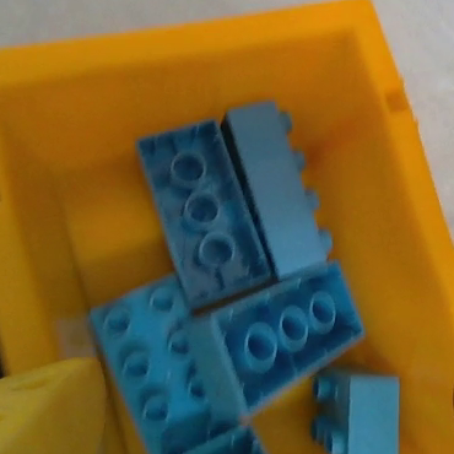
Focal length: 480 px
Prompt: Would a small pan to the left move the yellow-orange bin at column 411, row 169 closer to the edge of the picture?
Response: yes

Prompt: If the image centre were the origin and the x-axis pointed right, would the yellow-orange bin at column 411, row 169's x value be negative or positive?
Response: positive

